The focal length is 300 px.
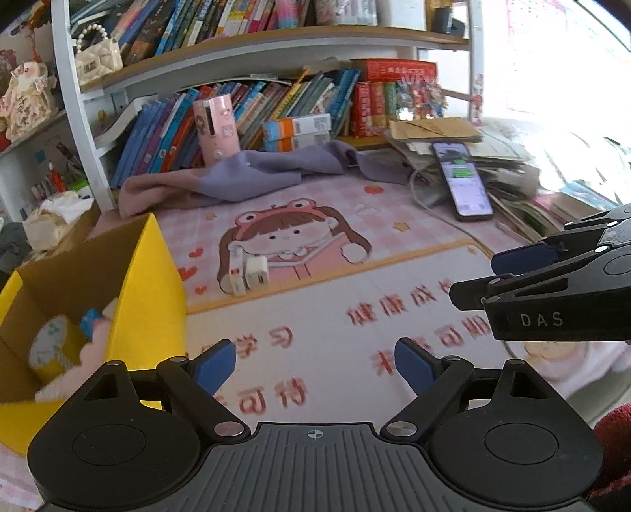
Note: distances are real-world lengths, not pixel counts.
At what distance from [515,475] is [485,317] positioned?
27.8cm

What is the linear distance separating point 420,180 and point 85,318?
576 millimetres

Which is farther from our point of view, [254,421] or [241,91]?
[241,91]

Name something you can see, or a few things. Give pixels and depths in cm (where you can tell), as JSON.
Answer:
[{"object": "tape roll", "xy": [49, 343]}, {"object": "yellow cardboard box", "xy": [152, 299], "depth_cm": 22.5}, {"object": "tissue pack", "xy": [51, 225]}]

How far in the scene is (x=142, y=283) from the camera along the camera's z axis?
212 millimetres

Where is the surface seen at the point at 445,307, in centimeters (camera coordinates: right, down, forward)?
(13.9, 3.8, 29.5)

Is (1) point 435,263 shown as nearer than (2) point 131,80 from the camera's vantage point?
Yes

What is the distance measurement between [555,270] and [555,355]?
0.666 feet

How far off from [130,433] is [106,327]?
20.1 cm

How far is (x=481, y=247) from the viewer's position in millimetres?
370

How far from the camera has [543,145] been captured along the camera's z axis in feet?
2.61

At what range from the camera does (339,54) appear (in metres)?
0.64

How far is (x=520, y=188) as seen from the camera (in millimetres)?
395

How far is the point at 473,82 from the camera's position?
0.54 m

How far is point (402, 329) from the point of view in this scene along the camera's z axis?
0.28 meters

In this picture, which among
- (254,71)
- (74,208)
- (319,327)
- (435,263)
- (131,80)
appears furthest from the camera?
(254,71)

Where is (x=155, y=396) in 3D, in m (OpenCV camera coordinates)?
(-0.051, 0.039, 0.078)

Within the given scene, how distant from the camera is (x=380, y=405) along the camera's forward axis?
0.22m
